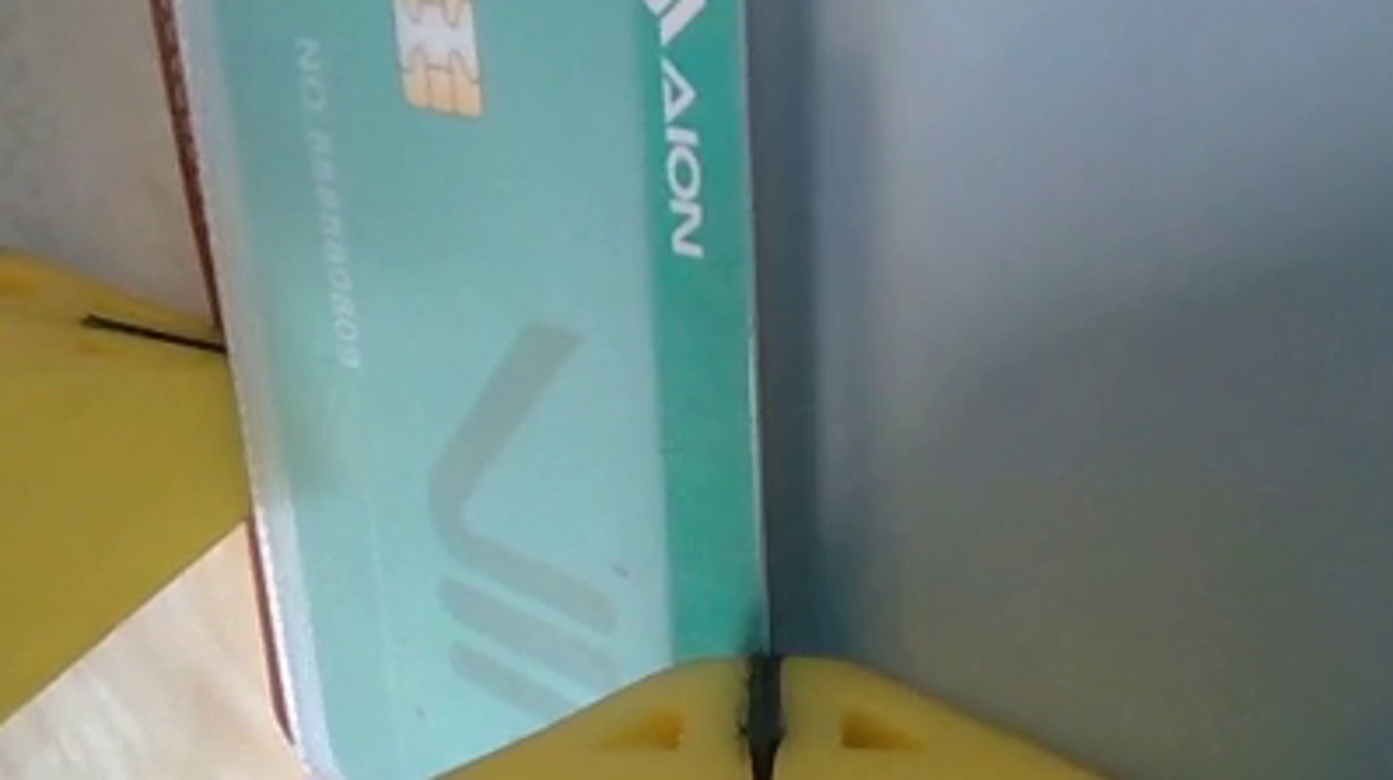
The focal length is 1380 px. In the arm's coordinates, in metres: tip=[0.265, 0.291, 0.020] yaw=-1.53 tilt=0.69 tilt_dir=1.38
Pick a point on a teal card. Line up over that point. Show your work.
Teal card: at (474, 145)
Spot straight below the gripper: (810, 700)
Offset right in the picture ≈ -0.027 m
Offset up in the picture ≈ 0.037 m
Picture right, in the arm's axes = (cos(yaw), sin(yaw)) = (cos(-1.53), sin(-1.53)) = (0.041, -0.999)
Picture up, in the arm's axes = (-sin(yaw), cos(yaw)) = (0.999, 0.041)
Move = offset right × picture right + offset up × picture up = -0.027 × (0.041, -0.999) + 0.037 × (0.999, 0.041) = (0.036, 0.028) m
Target = tip + move = (0.265, 0.291) + (0.036, 0.028) = (0.301, 0.319) m
Distance to move = √(0.036² + 0.028²) = 0.046 m
Lined up to begin with (within 0.02 m)? 0.046 ≥ 0.02, so no
